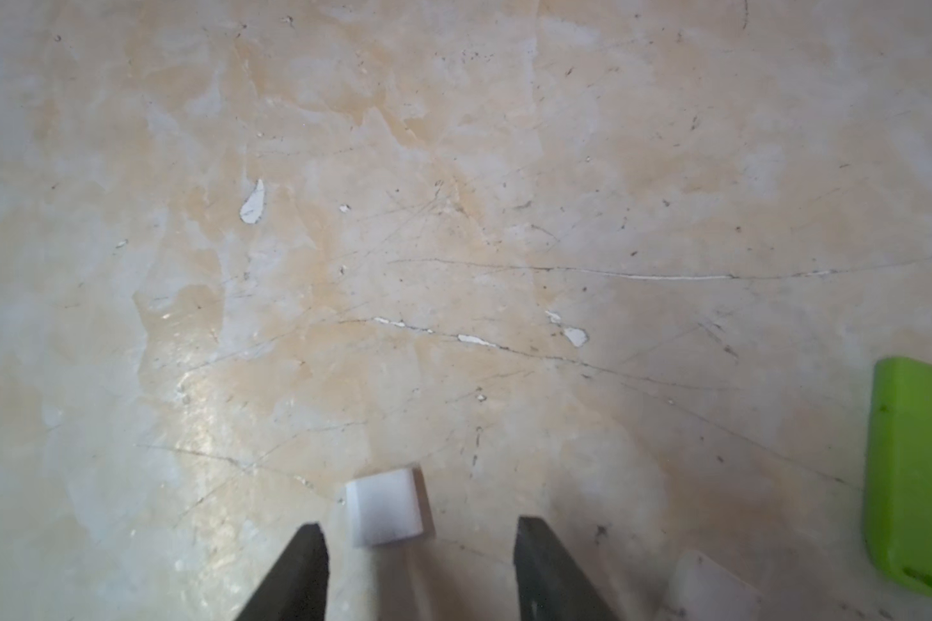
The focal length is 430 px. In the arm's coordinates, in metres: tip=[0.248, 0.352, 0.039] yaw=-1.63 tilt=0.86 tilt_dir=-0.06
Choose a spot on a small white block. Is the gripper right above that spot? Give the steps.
Small white block: pixel (384, 509)
Where the gripper would land: (419, 547)
Error right in the picture ≈ -0.009 m
Error up in the picture ≈ 0.010 m
Picture right, in the arm's axes = (cos(yaw), sin(yaw)) = (cos(-1.63), sin(-1.63)) = (-0.059, -0.998)
Picture up, in the arm's axes = (-sin(yaw), cos(yaw)) = (0.998, -0.059)
Move = error right · picture right + error up · picture up = -0.009 · (-0.059, -0.998) + 0.010 · (0.998, -0.059) = (0.011, 0.008) m
Goal = tip + move = (0.248, 0.352) + (0.011, 0.008) = (0.259, 0.360) m
Length of the move = √(0.011² + 0.008²) = 0.014 m
Lined up (within 0.02 m)? 0.014 < 0.02, so yes
